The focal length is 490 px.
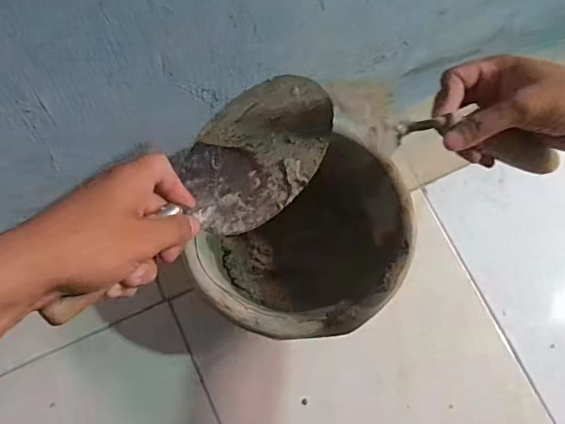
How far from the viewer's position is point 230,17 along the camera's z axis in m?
0.451

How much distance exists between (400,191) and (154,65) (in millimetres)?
298

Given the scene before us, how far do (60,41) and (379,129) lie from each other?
269 mm

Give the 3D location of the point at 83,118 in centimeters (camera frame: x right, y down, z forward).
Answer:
(-20.2, -9.5, 49.0)

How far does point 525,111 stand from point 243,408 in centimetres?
47.6

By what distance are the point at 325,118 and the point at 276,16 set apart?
0.127 m

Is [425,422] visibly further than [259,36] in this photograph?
Yes

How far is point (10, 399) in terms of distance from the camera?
1.976ft

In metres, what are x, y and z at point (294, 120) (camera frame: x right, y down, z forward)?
(0.011, -0.081, 0.432)

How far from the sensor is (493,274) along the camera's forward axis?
70.8cm

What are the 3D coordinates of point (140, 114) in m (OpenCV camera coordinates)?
(-0.156, -0.107, 0.532)

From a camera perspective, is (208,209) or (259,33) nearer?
(208,209)

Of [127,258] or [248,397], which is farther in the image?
[248,397]

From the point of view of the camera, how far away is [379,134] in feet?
1.386

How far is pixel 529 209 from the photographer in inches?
29.09

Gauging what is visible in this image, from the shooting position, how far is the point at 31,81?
1.350 ft

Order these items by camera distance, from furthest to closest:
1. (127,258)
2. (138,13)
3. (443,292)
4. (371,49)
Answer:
(443,292), (371,49), (138,13), (127,258)

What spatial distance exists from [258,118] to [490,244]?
0.452 meters

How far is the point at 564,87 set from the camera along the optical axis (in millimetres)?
394

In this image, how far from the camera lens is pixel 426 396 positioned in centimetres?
65.1

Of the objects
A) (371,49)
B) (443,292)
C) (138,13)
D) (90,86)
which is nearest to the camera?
(138,13)

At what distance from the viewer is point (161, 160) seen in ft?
1.164

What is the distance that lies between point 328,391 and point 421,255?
0.227m
